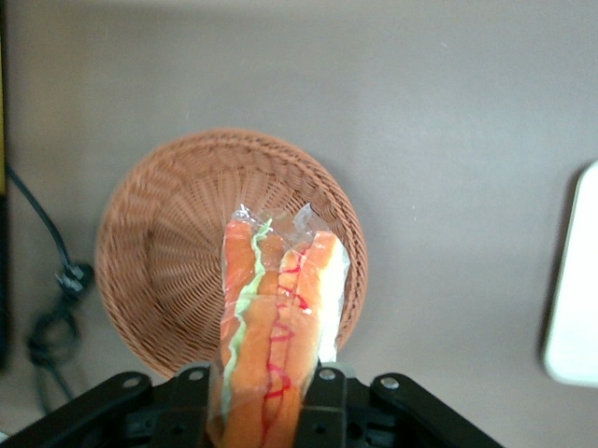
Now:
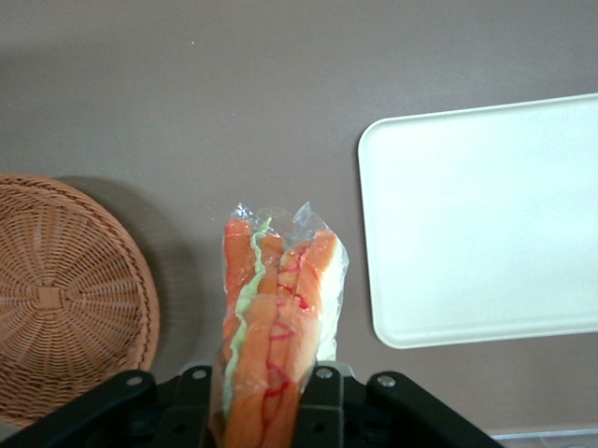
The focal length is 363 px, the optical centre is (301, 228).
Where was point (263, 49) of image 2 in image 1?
[510, 65]
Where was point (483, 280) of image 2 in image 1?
out of view
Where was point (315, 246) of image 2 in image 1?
moved
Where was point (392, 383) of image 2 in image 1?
on the gripper
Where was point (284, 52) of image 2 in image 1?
[530, 73]
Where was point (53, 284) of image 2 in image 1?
hidden
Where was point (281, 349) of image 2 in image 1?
moved
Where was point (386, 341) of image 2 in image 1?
[552, 370]
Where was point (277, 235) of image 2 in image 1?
moved
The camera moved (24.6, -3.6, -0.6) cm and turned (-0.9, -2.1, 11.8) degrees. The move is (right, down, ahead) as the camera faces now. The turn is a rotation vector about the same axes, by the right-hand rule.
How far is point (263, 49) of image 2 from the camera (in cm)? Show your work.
In image 1: (510, 65)
Lens distortion: small
With the camera's turn undone = (510, 65) rotated by (0.9, 2.1, -11.8) degrees = (490, 13)
Disparity in x = 490 - 263 = 227 px
Pixels from centre = 490 - 301 = 189 px
Depth = (focal length * move right - pixels from centre * move ahead) / disparity = (363 * 24.6 - 189 * (-0.6)) / 227 = (8929.8 - (-113.4)) / 227 = 9043.2 / 227 = 39.8 cm
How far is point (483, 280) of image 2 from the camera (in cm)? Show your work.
In image 1: out of view, so can't triangulate
Estimated depth: about 42.0 cm
